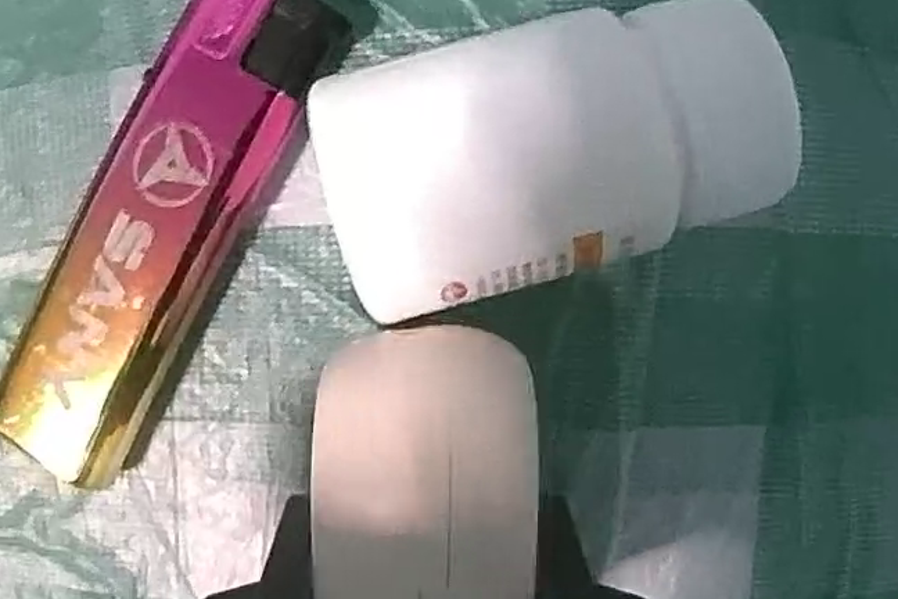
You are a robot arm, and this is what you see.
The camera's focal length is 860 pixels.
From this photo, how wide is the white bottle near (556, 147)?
2.9 centimeters
